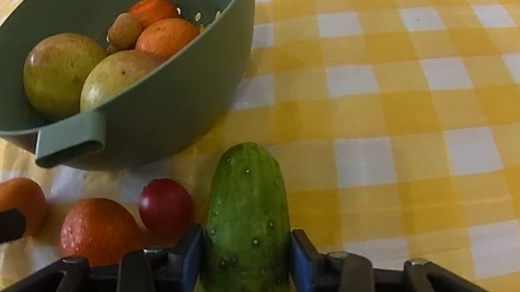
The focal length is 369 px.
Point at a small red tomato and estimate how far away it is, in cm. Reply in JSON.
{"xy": [167, 208], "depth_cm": 17.5}
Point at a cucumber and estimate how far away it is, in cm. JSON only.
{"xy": [245, 236], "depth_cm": 12.4}
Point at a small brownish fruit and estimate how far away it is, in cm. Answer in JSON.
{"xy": [124, 31], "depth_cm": 23.3}
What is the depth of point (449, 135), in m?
0.18
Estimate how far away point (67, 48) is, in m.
0.21
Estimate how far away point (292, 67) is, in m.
0.23
